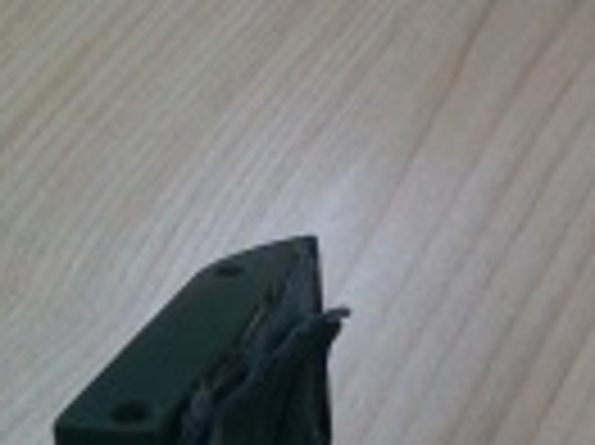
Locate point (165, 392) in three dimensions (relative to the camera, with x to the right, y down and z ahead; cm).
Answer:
(-0.9, 1.2, 7.5)

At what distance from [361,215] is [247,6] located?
52mm

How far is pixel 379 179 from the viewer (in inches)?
7.50

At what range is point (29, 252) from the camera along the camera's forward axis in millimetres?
183

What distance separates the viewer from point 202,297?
92mm

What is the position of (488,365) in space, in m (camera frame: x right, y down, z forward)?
(0.034, 0.025, 0.172)

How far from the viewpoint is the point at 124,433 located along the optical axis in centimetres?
7.1

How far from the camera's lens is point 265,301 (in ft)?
0.295

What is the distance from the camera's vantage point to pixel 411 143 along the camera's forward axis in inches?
7.65

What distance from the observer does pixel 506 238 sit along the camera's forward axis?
0.605 ft

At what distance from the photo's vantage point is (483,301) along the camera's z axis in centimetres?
17.8

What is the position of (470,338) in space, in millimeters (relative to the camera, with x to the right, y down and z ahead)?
(31, 21, 175)

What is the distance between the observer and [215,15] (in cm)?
20.8

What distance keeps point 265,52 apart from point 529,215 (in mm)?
61
